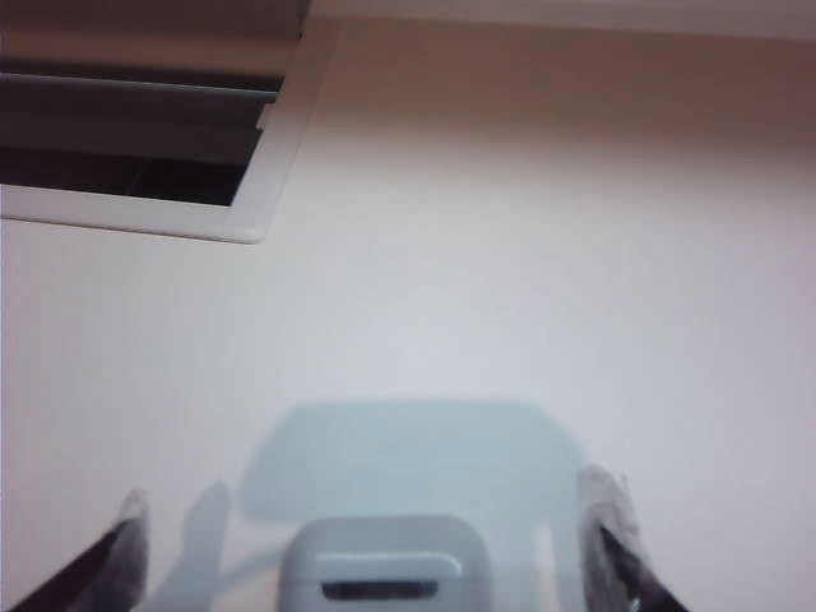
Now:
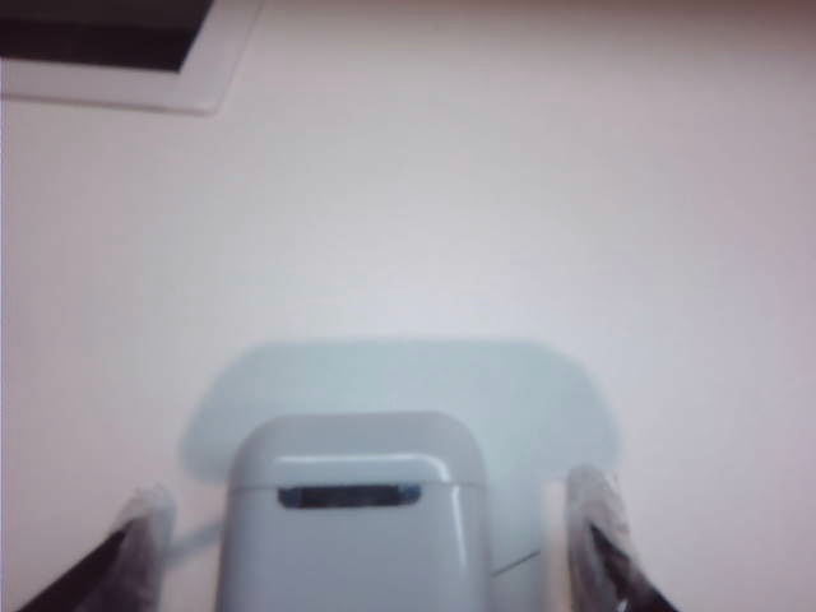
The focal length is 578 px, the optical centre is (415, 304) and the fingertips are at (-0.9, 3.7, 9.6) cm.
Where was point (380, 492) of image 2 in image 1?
[404, 587]
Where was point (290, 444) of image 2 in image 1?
[331, 543]
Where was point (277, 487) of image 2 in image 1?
[320, 581]
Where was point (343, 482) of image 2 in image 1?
[374, 578]
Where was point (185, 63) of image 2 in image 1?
[235, 198]
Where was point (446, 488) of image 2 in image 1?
[460, 583]
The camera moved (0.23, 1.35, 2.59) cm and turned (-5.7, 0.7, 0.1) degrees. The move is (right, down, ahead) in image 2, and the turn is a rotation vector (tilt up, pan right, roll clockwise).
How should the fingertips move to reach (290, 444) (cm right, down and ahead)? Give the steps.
Same point in image 1: (331, 543)
Lens distortion: small
Without the rotation = (331, 543) rotated by (5.7, -0.7, -0.1) degrees = (327, 479)
Shift in x = 327 - 290 = 37 px
Pixels from centre = 327 - 415 = -88 px
Depth = (focal length * move right - pixels from centre * move ahead) / shift = (578 * 0.23 - (-88) * 2.59) / 37 = (132.94 - (-227.92)) / 37 = 360.86 / 37 = 9.8 cm
Right of the camera = (x - centre x) * depth / focal length = (290 - 415) * 9.8 / 578 = -2.1 cm
Down from the camera = (y - centre y) * depth / focal length = (444 - 304) * 9.8 / 578 = 2.4 cm
From the fingertips = (right, down, depth) - fingertips = (-2.1, 2.4, 9.8) - (-0.9, 3.7, 9.6) = (-1.2, -1.3, 0.2) cm
Between the fingers? maybe
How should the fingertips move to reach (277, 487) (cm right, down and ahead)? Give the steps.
Same point in image 1: (320, 581)
Lens distortion: small
Without the rotation = (320, 581) rotated by (5.7, -0.7, -0.1) degrees = (317, 514)
Shift in x = 317 - 277 = 40 px
Pixels from centre = 317 - 415 = -98 px
Depth = (focal length * move right - pixels from centre * move ahead) / shift = (578 * 0.23 - (-98) * 2.59) / 40 = (132.94 - (-253.82)) / 40 = 386.76 / 40 = 9.7 cm
Right of the camera = (x - centre x) * depth / focal length = (277 - 415) * 9.7 / 578 = -2.3 cm
Down from the camera = (y - centre y) * depth / focal length = (487 - 304) * 9.7 / 578 = 3.1 cm
From the fingertips = (right, down, depth) - fingertips = (-2.3, 3.1, 9.7) - (-0.9, 3.7, 9.6) = (-1.4, -0.6, 0.1) cm
Between the fingers? yes
